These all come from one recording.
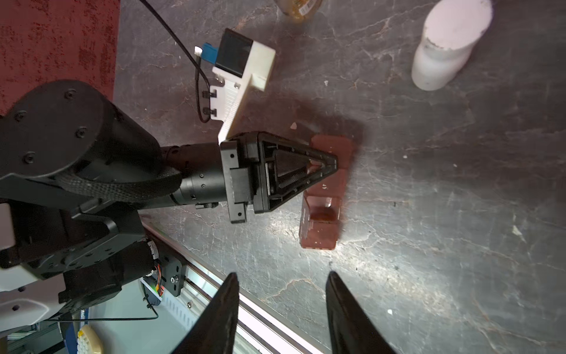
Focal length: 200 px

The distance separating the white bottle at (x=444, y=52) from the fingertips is 16.3 centimeters.
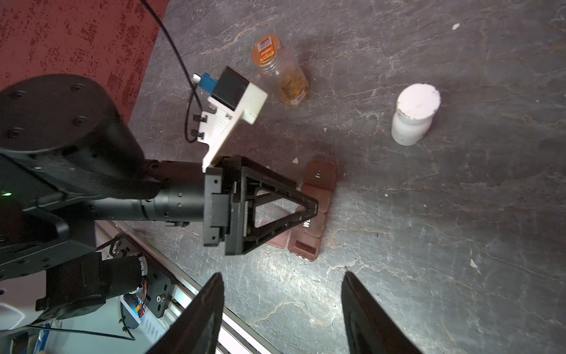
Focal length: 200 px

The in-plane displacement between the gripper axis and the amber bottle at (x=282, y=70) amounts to 0.6 centimeters to the right and 8.2 centimeters up.
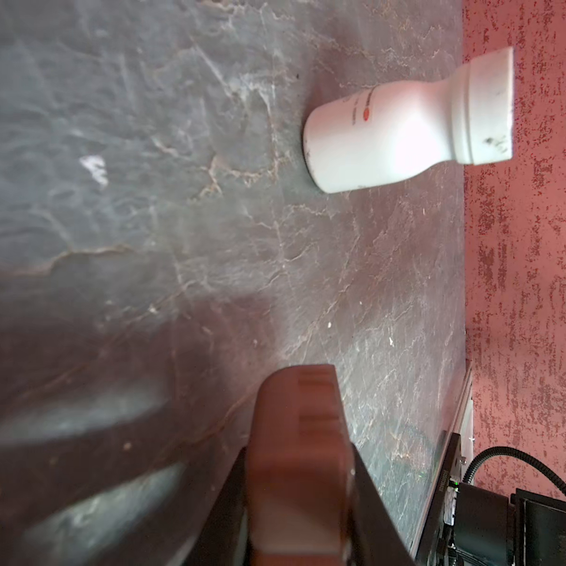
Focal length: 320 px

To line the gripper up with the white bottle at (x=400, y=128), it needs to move 3.8 centimeters to the right.
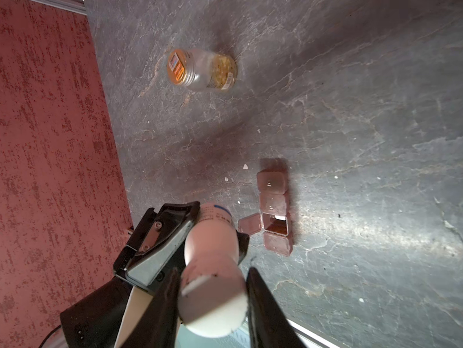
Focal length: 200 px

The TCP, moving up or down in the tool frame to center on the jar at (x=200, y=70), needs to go 8.0 centimeters up.
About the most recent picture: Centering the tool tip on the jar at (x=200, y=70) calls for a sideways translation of 1.0 centimeters to the left.
